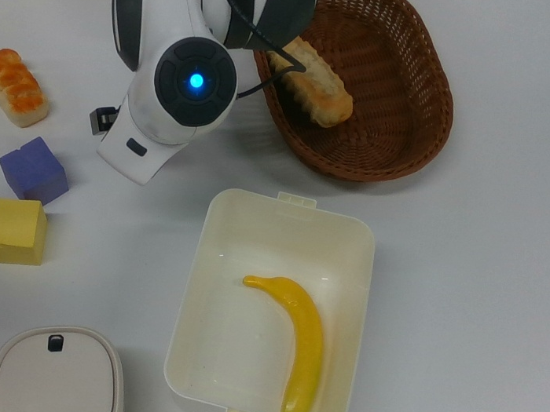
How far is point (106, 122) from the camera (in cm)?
80.3
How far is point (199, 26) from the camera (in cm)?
57.2
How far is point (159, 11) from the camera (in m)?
0.580
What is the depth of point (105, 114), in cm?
80.1
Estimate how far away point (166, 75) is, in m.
0.563
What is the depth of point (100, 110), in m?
0.799
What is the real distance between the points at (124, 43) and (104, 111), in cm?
19.3
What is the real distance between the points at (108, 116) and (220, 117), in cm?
24.2
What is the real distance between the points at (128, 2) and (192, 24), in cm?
6.7
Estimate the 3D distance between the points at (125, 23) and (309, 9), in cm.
16.6
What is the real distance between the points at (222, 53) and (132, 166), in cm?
18.4
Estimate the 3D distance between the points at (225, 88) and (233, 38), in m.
0.079
